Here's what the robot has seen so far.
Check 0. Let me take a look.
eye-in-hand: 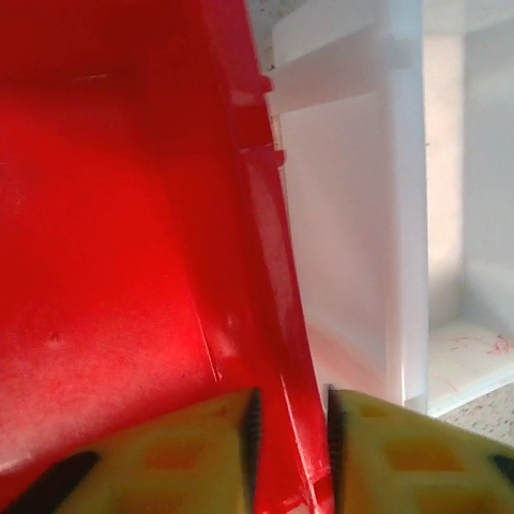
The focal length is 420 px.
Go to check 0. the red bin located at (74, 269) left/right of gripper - left
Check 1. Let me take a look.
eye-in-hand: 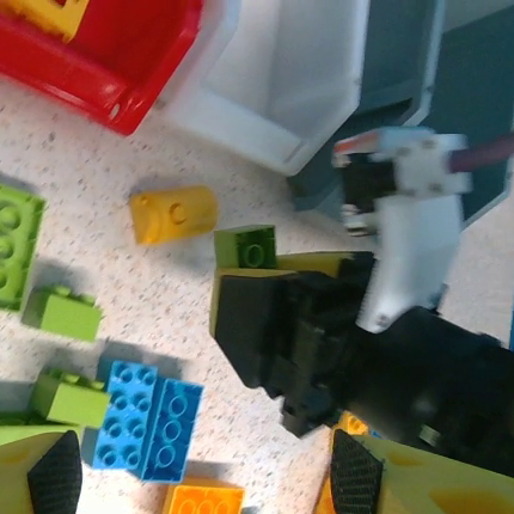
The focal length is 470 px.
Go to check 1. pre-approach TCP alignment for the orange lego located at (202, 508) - left: 0 cm, then down: 21 cm
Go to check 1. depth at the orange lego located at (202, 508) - 32 cm
